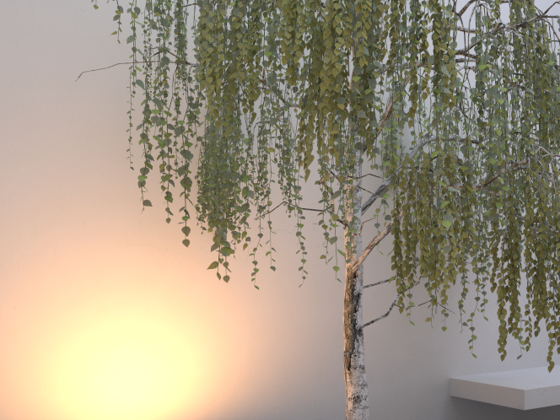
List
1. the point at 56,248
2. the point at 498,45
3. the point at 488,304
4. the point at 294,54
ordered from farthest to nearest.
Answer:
1. the point at 488,304
2. the point at 56,248
3. the point at 498,45
4. the point at 294,54

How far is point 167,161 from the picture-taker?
3.52 m

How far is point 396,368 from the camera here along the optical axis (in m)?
3.80

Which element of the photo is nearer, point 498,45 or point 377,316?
point 498,45

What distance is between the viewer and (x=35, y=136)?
3359 millimetres

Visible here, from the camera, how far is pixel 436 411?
12.7 ft

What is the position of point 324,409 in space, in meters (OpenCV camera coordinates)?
(0.21, 1.01, 3.64)

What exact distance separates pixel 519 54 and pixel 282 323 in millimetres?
1697

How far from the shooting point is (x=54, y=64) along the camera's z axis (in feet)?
11.2

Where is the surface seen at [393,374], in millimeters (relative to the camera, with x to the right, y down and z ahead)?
(584, 877, 3792)

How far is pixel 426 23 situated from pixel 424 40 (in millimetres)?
53

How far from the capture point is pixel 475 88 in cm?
263

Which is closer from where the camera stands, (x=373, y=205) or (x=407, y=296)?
(x=407, y=296)

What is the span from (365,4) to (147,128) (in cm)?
118

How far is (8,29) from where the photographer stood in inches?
133

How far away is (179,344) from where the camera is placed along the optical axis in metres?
3.45

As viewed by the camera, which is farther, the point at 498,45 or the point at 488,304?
the point at 488,304

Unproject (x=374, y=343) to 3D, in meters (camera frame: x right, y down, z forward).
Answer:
(0.47, 0.70, 3.77)

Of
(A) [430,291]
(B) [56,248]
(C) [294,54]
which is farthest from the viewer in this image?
(A) [430,291]

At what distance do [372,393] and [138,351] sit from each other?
1161mm

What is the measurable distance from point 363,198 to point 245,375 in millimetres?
1073

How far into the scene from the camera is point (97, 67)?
137 inches

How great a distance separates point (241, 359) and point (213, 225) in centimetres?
76
